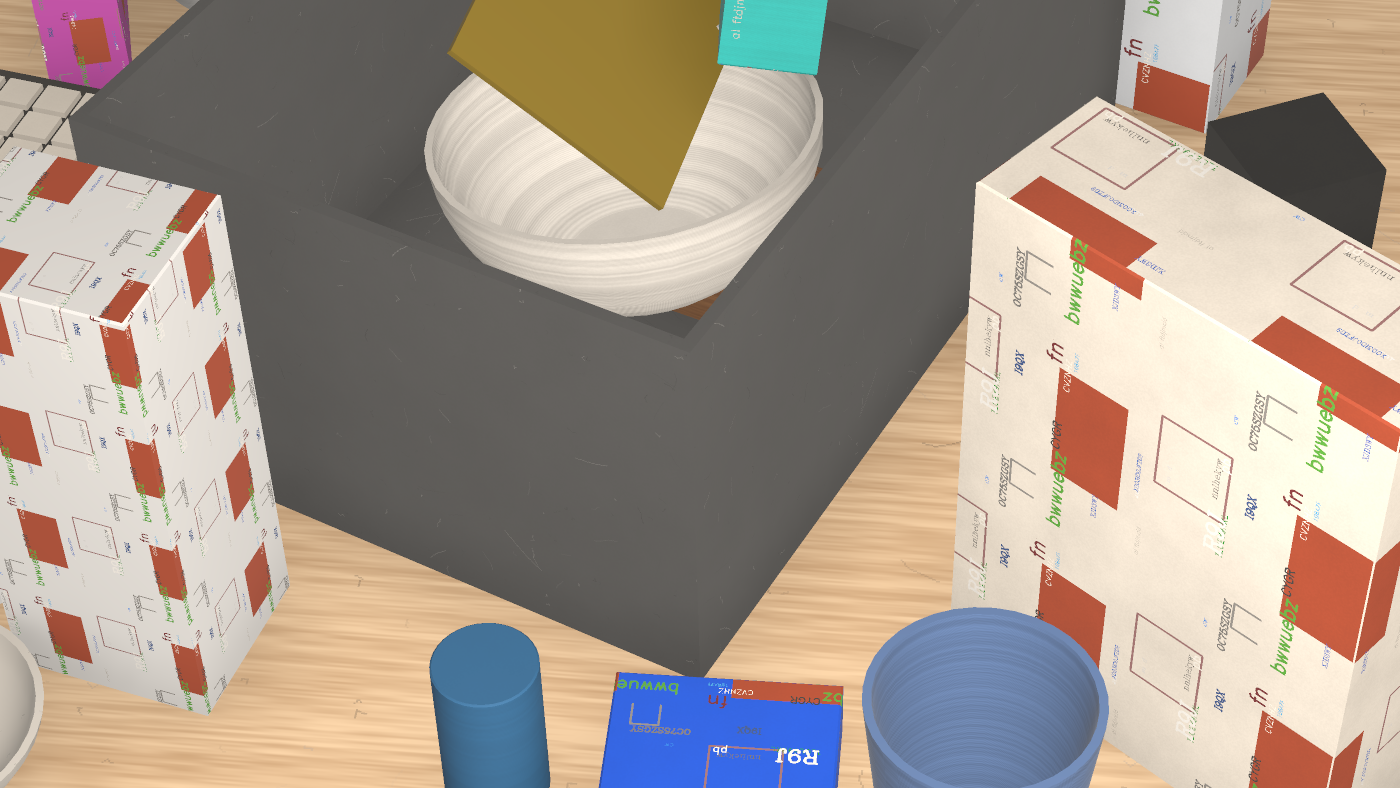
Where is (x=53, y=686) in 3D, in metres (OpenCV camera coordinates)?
(-0.242, 0.109, 1.101)

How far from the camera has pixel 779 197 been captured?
110.2 centimetres

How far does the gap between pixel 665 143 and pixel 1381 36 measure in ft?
1.291

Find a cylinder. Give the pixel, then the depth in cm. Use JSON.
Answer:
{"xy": [489, 709], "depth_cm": 100.5}

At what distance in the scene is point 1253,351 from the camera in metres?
0.898

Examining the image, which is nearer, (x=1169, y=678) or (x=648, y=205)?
(x=1169, y=678)

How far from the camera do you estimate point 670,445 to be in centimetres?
101.3

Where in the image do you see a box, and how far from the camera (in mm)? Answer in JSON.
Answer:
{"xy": [129, 435], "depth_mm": 988}

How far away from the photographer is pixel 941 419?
1.191m

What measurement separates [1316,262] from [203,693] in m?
0.434

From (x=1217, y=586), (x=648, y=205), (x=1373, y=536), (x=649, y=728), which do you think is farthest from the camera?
(x=648, y=205)

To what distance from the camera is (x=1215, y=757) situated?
3.368 feet

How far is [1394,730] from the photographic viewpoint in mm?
1010

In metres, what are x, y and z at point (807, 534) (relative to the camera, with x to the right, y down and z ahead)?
(0.042, 0.055, 1.148)

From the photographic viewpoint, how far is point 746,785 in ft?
3.375

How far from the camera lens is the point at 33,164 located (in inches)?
39.65

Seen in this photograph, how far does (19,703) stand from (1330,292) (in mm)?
496

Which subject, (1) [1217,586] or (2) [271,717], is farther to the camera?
(2) [271,717]

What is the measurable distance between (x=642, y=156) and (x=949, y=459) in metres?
0.172
